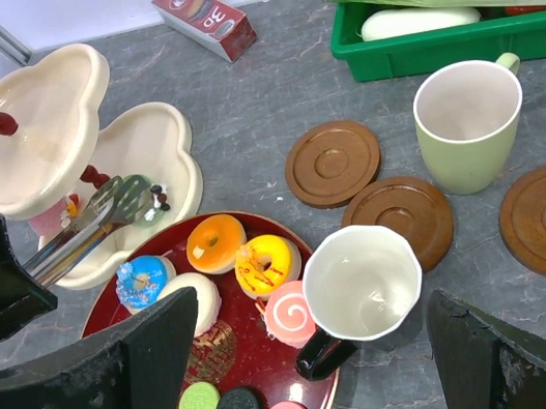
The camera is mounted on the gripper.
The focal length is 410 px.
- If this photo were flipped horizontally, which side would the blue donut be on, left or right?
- right
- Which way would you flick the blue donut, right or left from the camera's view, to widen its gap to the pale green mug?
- left
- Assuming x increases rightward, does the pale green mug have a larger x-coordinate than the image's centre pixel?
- yes
